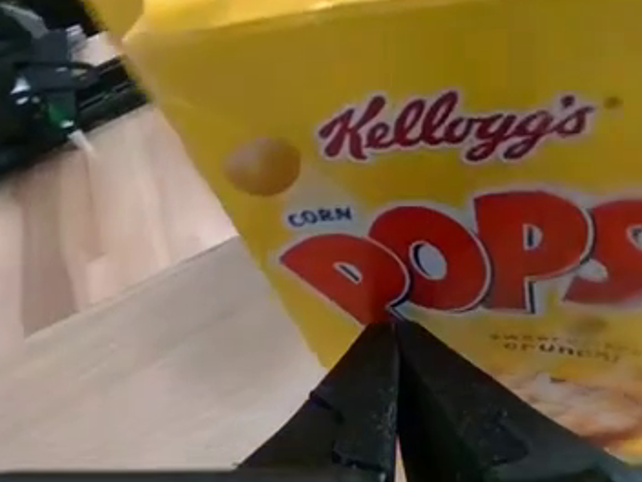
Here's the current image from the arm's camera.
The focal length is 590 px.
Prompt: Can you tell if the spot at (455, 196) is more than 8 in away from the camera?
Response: No.

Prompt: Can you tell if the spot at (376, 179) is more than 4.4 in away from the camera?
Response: No.

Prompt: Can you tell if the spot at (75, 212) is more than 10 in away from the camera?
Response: Yes.

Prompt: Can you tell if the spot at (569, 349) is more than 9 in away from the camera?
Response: No.

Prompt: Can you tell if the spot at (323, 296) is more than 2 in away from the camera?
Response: Yes.

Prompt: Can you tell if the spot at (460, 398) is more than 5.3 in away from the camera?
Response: No.

